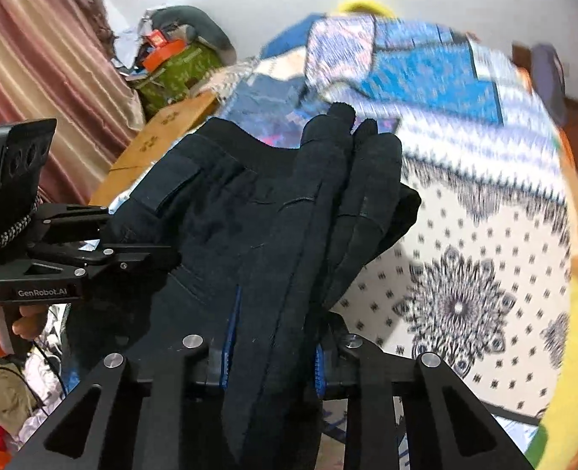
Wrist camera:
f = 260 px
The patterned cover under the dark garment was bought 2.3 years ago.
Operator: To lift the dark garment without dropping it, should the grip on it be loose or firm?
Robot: Firm
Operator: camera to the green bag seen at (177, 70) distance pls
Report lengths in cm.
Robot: 122.7
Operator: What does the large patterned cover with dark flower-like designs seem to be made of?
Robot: Fabric
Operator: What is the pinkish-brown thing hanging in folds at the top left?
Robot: It is a curtain.
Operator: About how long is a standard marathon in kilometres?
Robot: About 42 kilometres
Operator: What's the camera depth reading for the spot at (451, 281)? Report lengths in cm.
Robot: 18.2
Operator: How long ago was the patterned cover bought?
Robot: 2.3 years ago
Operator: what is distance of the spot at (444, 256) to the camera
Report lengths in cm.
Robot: 19.6
